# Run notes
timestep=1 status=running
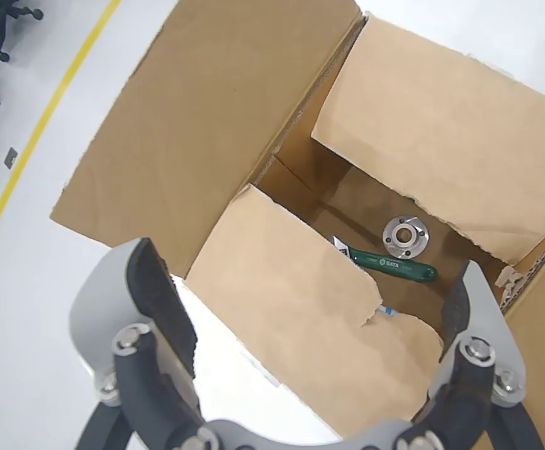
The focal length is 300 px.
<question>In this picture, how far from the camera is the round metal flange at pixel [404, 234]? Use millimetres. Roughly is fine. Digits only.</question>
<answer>367</answer>
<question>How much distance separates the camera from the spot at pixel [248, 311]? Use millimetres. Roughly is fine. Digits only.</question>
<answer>266</answer>
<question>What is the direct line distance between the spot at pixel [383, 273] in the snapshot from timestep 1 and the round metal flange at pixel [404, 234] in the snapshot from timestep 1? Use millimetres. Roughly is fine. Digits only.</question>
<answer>57</answer>
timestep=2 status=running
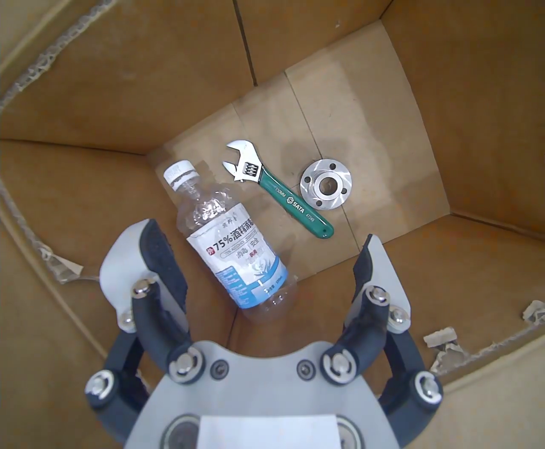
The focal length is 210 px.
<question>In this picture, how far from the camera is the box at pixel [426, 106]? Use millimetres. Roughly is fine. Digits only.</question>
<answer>194</answer>
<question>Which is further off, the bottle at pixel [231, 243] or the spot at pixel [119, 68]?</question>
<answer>bottle at pixel [231, 243]</answer>
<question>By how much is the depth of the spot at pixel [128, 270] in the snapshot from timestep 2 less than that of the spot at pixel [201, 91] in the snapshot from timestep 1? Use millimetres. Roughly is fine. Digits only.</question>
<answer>176</answer>
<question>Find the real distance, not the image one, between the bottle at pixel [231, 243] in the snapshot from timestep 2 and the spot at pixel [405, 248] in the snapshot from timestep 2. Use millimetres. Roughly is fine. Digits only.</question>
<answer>186</answer>
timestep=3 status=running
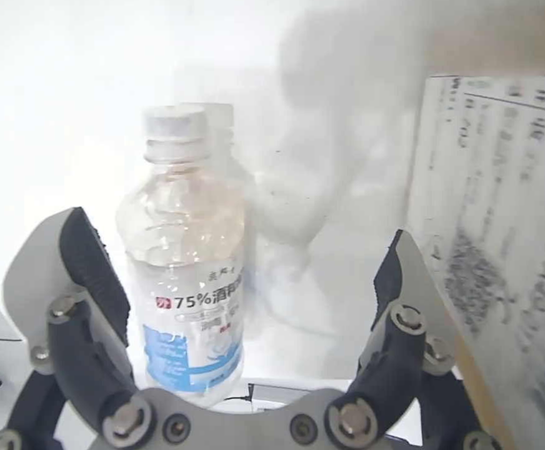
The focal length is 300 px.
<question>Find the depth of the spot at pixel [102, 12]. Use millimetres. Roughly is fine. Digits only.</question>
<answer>135</answer>
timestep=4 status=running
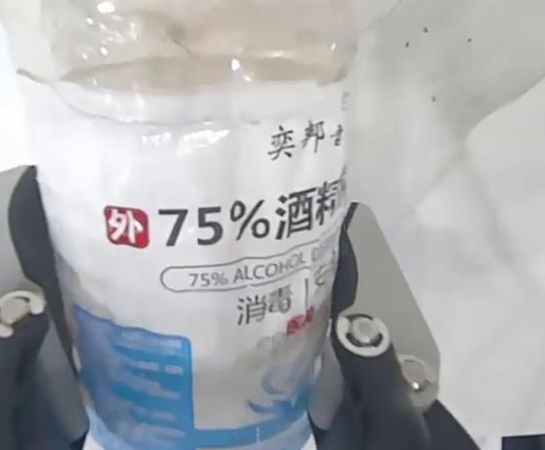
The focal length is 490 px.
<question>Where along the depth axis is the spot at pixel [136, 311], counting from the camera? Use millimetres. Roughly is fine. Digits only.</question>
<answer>87</answer>
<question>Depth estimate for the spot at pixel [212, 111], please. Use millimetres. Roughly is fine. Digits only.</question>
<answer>72</answer>
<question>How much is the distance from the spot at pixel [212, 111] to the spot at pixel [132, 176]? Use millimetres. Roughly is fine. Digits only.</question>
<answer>17</answer>
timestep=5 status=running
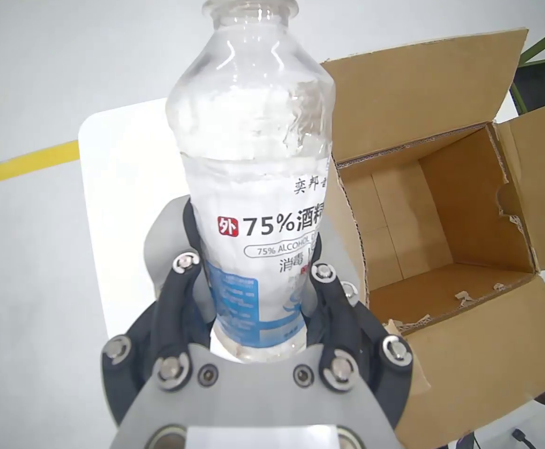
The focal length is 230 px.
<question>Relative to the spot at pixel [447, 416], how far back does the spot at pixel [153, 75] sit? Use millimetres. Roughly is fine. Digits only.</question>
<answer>812</answer>
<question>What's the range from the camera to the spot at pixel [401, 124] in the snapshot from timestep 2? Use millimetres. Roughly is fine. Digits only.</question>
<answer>210</answer>
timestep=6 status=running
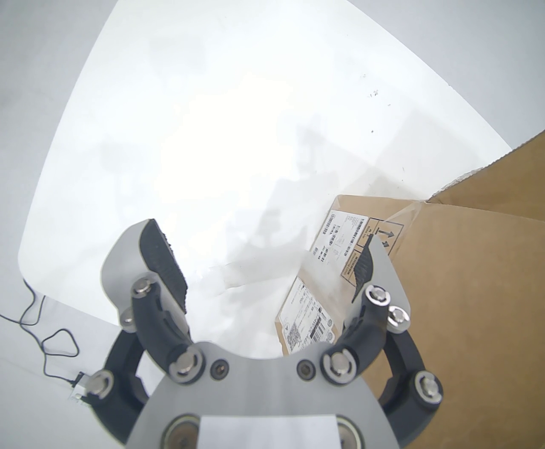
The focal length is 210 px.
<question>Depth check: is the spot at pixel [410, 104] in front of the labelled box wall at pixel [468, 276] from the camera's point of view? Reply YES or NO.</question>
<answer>NO</answer>
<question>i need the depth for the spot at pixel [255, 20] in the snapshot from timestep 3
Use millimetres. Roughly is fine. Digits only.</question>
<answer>133</answer>
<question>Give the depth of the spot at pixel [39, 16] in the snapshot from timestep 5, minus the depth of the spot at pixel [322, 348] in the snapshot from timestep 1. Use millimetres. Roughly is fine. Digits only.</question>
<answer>760</answer>
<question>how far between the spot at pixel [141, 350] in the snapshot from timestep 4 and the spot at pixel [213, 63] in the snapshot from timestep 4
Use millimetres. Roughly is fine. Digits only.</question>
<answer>54</answer>
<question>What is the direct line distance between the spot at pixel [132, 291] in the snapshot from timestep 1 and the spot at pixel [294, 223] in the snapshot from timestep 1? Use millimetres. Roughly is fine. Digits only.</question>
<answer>183</answer>
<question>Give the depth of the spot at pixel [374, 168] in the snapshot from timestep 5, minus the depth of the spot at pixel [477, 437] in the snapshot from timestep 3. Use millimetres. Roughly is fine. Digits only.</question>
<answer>336</answer>
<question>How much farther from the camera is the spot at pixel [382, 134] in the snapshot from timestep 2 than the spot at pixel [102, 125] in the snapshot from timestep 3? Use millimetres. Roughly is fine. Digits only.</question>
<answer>50</answer>
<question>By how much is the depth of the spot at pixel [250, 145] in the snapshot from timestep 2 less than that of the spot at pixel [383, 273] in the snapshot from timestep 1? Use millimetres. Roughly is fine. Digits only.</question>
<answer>151</answer>
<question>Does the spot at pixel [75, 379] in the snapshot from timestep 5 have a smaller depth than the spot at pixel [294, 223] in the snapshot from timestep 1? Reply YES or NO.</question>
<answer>NO</answer>
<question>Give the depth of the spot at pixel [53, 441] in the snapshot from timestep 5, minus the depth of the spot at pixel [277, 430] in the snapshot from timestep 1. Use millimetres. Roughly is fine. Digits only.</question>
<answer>492</answer>
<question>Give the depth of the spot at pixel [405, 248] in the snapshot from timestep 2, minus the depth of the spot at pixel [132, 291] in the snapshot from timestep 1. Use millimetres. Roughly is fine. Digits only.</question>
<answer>129</answer>
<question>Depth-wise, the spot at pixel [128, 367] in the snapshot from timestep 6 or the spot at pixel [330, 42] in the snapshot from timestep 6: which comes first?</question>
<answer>spot at pixel [128, 367] in the snapshot from timestep 6</answer>
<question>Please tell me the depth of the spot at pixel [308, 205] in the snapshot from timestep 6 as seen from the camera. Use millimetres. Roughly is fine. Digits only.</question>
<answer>314</answer>
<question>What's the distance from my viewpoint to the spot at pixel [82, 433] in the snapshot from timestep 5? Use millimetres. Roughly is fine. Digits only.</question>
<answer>908</answer>
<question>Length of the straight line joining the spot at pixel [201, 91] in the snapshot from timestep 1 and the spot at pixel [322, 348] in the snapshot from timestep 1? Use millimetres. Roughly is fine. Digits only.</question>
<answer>227</answer>
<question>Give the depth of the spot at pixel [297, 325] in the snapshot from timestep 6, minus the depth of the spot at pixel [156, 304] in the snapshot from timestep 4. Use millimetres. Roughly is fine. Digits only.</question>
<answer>184</answer>
